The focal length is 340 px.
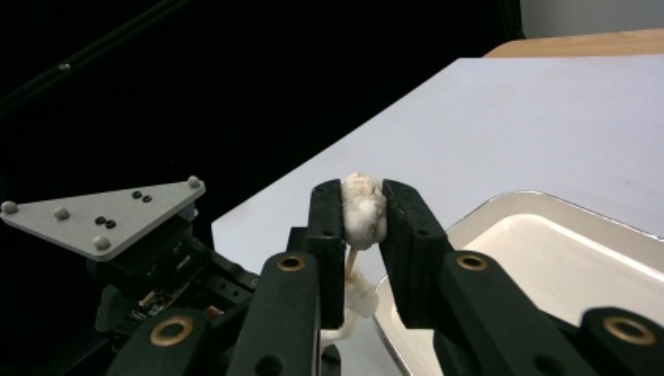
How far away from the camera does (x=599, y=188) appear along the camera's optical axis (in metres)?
0.243

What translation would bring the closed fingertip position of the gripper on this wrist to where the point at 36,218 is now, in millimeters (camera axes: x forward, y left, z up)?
(45, 146, -8)

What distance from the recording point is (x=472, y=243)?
0.258m

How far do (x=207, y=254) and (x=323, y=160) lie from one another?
340 millimetres

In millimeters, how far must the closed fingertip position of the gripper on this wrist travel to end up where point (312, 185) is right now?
368

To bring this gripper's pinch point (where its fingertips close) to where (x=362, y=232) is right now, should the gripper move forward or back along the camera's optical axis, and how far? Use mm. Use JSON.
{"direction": "back", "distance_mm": 25}

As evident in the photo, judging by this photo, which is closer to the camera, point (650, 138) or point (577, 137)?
point (650, 138)

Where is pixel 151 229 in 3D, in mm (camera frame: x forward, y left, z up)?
(166, 88, -21)

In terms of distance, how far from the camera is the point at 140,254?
16.7 cm

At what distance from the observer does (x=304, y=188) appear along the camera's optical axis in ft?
1.584

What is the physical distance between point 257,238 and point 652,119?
1.329ft

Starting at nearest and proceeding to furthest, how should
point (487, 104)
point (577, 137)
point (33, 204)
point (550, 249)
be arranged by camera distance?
1. point (33, 204)
2. point (550, 249)
3. point (577, 137)
4. point (487, 104)

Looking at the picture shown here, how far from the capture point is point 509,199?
0.837 feet

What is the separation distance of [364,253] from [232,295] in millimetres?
150

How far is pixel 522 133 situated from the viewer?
33.7 centimetres

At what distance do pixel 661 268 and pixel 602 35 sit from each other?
1.295 ft

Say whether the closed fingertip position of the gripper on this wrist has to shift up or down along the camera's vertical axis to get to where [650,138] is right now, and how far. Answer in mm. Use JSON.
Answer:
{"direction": "up", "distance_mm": 44}

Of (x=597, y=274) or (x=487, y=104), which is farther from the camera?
(x=487, y=104)

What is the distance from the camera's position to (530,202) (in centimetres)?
24.7

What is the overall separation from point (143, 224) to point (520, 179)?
28.3 centimetres

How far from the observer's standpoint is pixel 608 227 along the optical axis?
0.200 m

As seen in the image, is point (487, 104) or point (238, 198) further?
point (238, 198)

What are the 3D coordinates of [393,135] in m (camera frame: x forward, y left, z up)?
(0.478, -0.088, 0.073)

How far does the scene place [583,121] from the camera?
30.7 centimetres

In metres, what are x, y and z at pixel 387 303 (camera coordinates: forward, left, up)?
(0.248, -0.041, -0.084)

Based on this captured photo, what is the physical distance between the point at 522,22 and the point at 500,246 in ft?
3.985

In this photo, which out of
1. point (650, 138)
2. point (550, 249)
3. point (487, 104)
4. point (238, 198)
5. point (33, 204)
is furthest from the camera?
point (238, 198)
